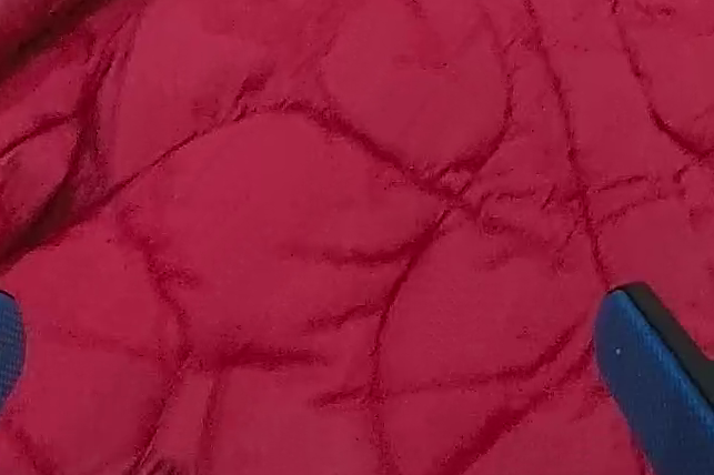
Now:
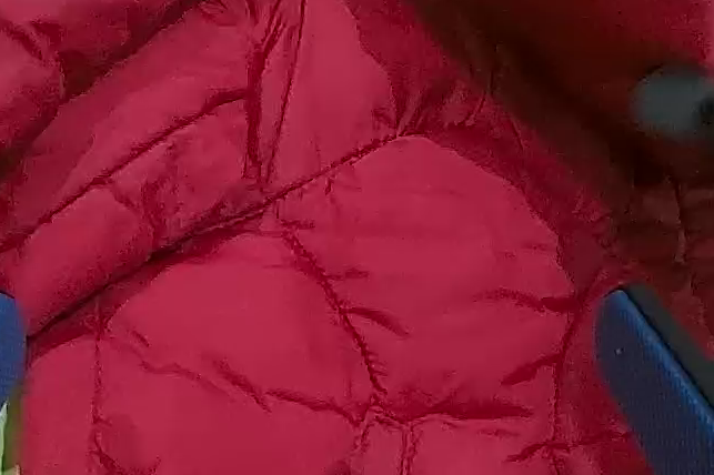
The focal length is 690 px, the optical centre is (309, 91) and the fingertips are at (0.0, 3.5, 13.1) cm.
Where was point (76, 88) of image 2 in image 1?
out of view
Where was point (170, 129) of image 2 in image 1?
[6, 149]
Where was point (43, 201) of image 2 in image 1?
out of view
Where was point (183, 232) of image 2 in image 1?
[29, 222]
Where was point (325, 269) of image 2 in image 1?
[149, 240]
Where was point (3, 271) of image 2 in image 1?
out of view
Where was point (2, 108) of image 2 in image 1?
out of view
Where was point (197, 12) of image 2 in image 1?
[41, 56]
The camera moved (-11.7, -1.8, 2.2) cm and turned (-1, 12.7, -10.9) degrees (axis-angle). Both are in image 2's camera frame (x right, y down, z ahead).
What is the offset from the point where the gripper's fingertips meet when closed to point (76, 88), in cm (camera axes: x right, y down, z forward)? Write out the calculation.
Match in image 1: out of view, so can't triangulate
Depth ≈ 15.9 cm
Right of the camera ≈ -5.6 cm
Down from the camera ≈ -0.1 cm
From the fingertips = (right, down, depth) − fingertips = (-5.6, -0.1, 15.9) − (0.0, 3.5, 13.1) = (-5.6, -3.6, 2.8) cm
Between the fingers? no
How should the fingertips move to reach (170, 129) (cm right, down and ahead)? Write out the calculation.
Match in image 1: (6, 149)
Lens distortion: too large to triangulate
Depth ≈ 17.1 cm
Right of the camera = (x − centre x) × depth / focal length = (170 − 309) × 17.1 / 690 = -3.4 cm
Down from the camera = (y − centre y) × depth / focal length = (129 − 91) × 17.1 / 690 = 0.9 cm
From the fingertips = (right, down, depth) − fingertips = (-3.4, 0.9, 17.1) − (0.0, 3.5, 13.1) = (-3.4, -2.6, 4.0) cm
Between the fingers? no
